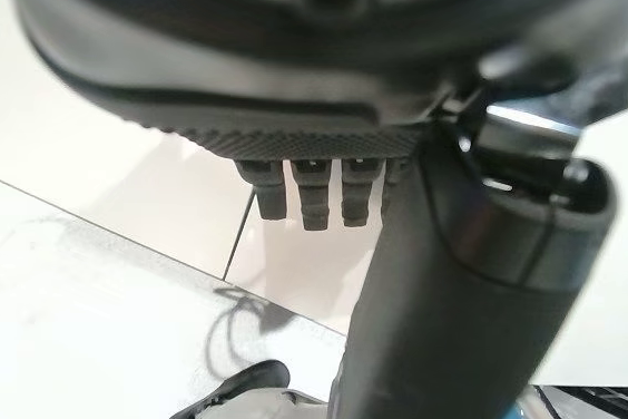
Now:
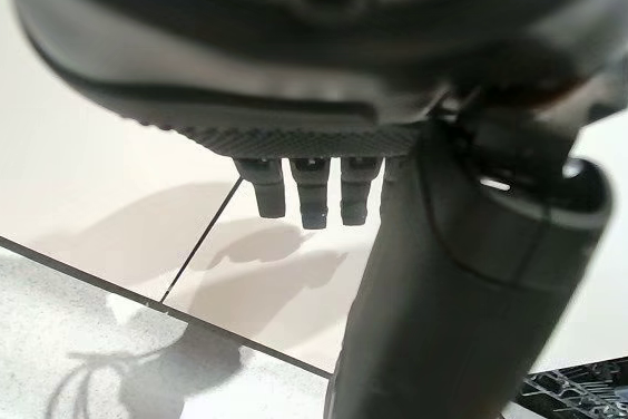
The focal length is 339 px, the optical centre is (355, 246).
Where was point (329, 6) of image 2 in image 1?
on the gripper
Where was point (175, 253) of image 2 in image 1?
[221, 240]
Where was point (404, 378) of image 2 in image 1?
on the gripper
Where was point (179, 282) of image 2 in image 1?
[233, 263]
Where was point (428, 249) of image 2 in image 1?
on the gripper
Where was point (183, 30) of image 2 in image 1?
on the gripper
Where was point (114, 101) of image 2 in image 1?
on the gripper
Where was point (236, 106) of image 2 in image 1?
on the gripper
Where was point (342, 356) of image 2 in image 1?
on the gripper
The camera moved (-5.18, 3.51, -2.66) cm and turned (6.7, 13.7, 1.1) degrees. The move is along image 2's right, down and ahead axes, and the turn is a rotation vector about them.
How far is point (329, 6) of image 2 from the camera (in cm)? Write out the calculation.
In image 1: it moves with the camera, so can't triangulate
Depth ~ 4.2 cm
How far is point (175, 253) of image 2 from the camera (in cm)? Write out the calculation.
In image 1: (221, 240)
Lens distortion: small
Without the rotation = (221, 240) rotated by (-6.7, -13.7, -1.1) degrees = (114, 286)
Disparity in x = 114 - 175 = -61 px
Pixels from centre = 114 - 355 = -241 px
Depth = (focal length * move right - pixels from centre * move ahead) / disparity = (339 * (-5.18) - (-241) * (-2.66)) / (-61) = (-1756.02 - 641.06) / (-61) = -2397.08 / (-61) = 39.3 cm
